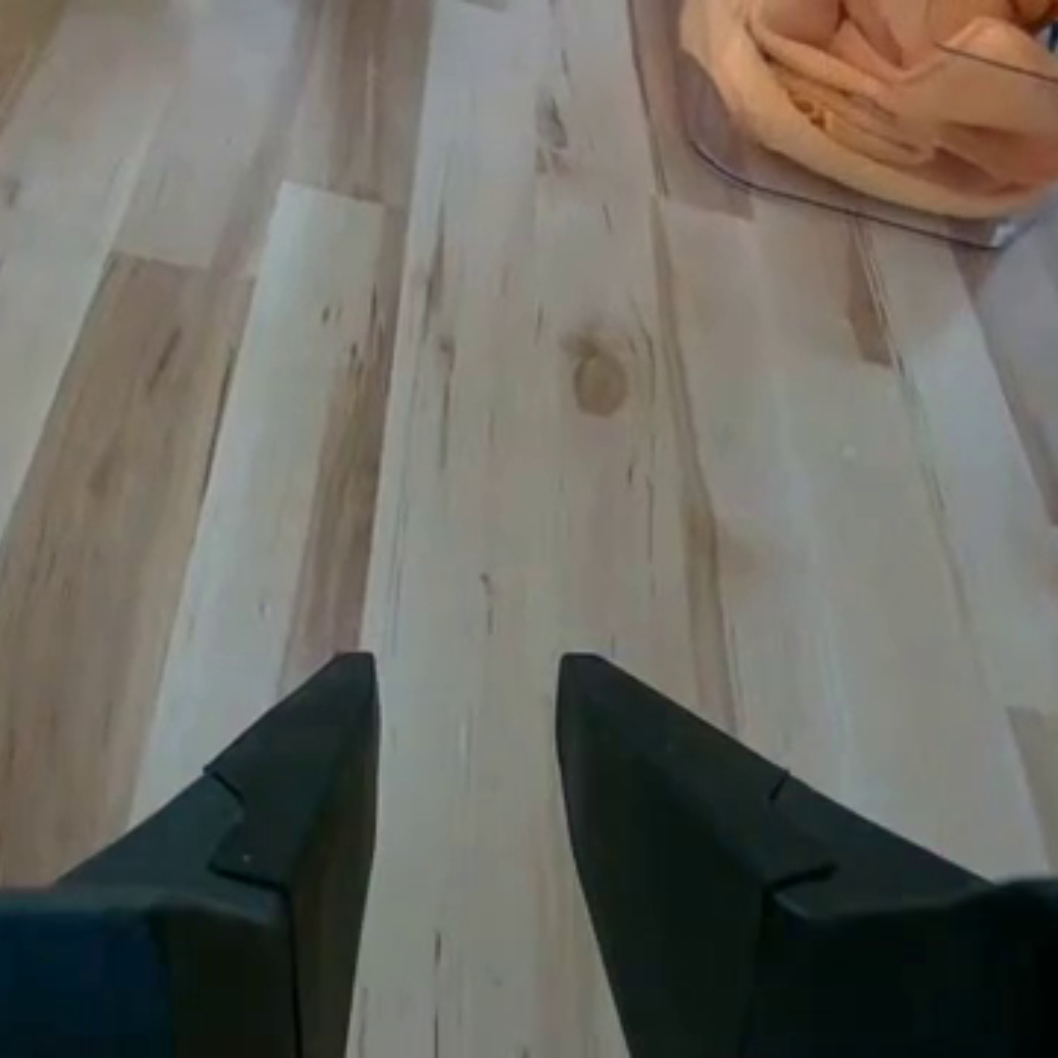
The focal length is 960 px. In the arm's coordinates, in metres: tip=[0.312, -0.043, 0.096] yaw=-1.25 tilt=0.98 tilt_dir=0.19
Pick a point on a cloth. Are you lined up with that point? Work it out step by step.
Cloth: at (909, 92)
Spot straight below the gripper: (337, 929)
Offset right in the image: about 0.189 m
Offset up in the image: about 0.283 m
Image right, in the arm's axes = (cos(yaw), sin(yaw)) = (cos(-1.25), sin(-1.25)) = (0.315, -0.949)
Image up, in the arm's axes = (-sin(yaw), cos(yaw)) = (0.949, 0.315)
Move = offset right * image right + offset up * image up = 0.189 * (0.315, -0.949) + 0.283 * (0.949, 0.315) = (0.328, -0.090) m
New position = tip + move = (0.312, -0.043) + (0.328, -0.090) = (0.640, -0.133) m
Distance to move = sqrt(0.328^2 + (-0.090)^2) = 0.340 m
Lined up (within 0.02 m)? 0.340 >= 0.02, so no
